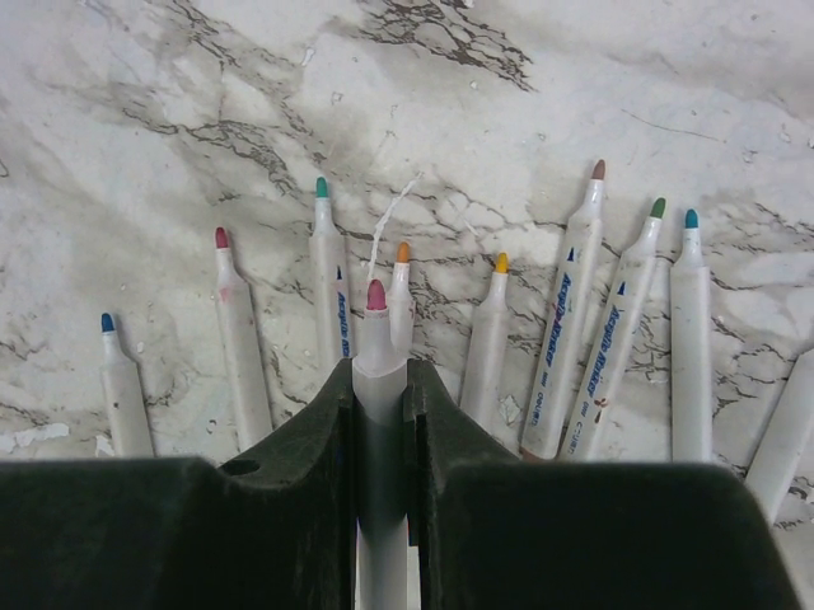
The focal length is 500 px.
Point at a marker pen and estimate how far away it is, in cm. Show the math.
Location: (637, 263)
Endpoints: (601, 325), (633, 335)
Size in pixels = √((633 − 601)² + (335 − 325)²) = 34 px
True size ≈ 1.1 cm
Depth = focal length × true size / size in pixels = 500 × 1.1 / 34 = 16.2 cm
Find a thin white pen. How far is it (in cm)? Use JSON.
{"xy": [688, 273], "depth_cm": 17.3}
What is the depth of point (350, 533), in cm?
9.7
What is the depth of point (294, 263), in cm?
18.4
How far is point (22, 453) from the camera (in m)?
0.20
